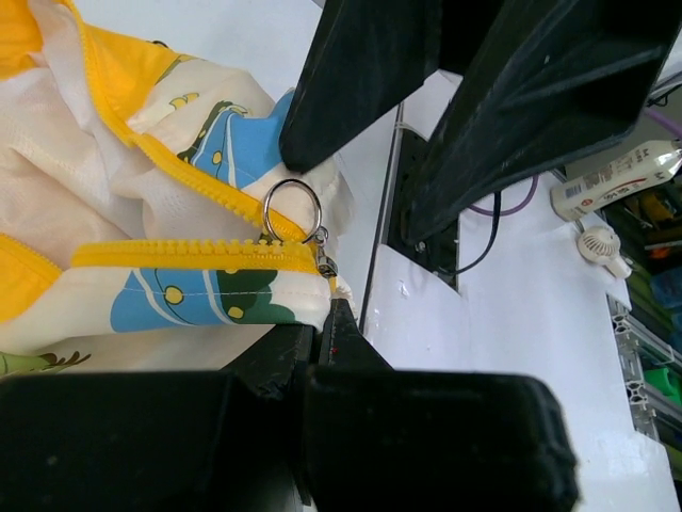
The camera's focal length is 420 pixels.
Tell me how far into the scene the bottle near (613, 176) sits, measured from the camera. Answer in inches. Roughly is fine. 27 in
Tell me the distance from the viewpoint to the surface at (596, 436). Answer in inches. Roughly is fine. 22 in
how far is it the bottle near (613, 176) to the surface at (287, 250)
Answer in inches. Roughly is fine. 29 in
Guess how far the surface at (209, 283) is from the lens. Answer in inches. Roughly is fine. 4 in
